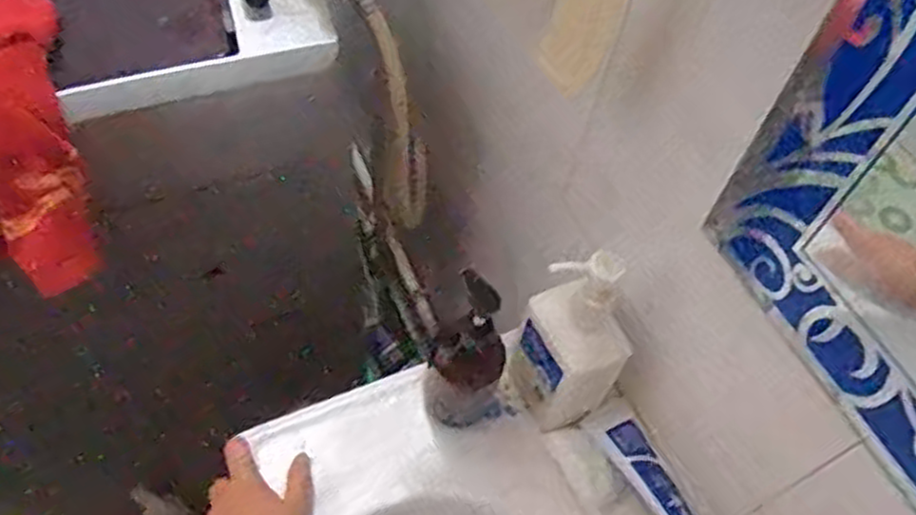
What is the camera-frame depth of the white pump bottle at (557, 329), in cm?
63.0
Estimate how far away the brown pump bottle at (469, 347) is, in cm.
63.6
